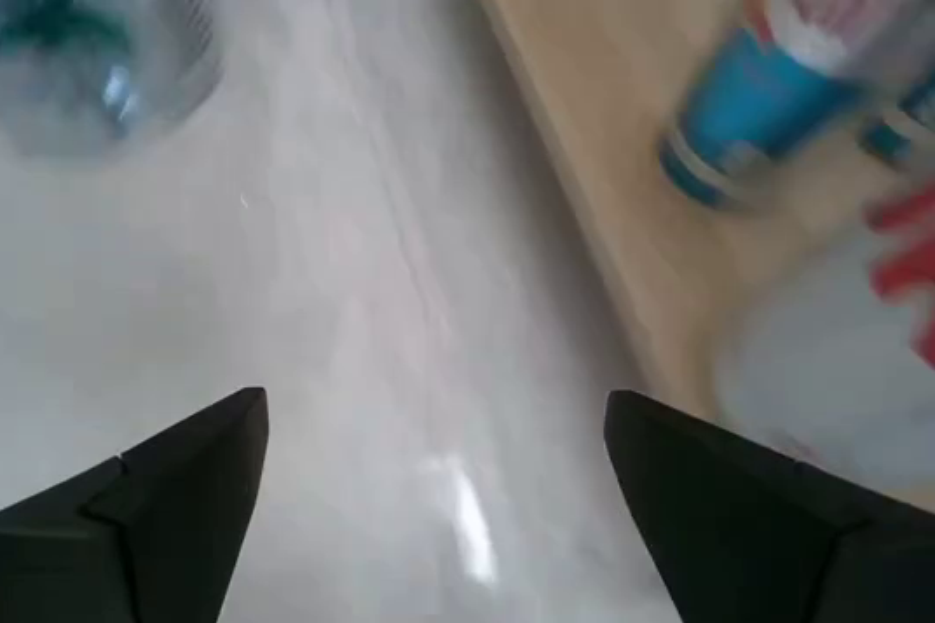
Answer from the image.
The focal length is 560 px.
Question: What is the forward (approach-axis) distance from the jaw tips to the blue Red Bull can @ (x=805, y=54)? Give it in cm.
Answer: 7.4

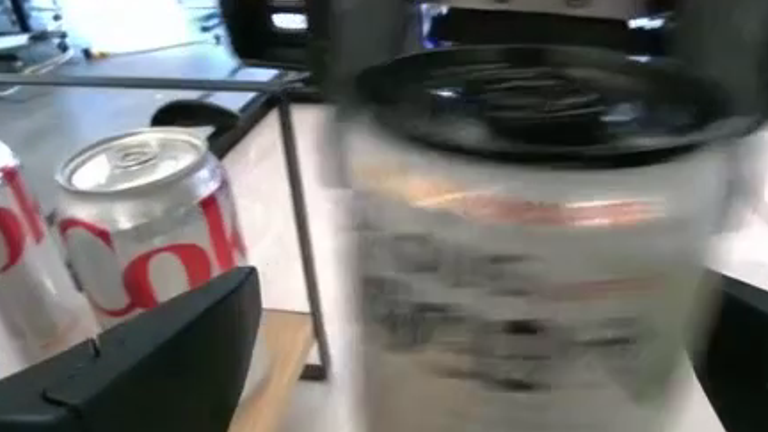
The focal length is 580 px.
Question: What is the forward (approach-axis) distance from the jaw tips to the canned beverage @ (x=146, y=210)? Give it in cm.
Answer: 9.6

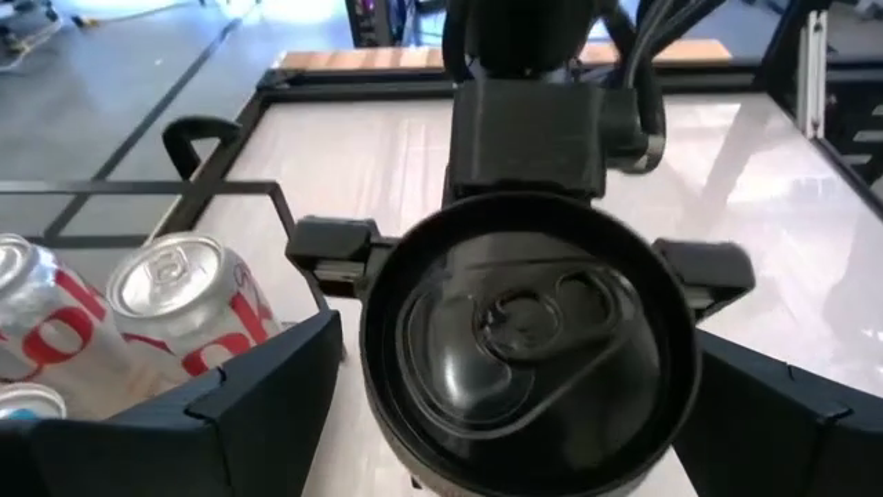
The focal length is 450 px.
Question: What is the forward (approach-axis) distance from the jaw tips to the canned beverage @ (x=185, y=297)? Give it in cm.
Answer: 9.3

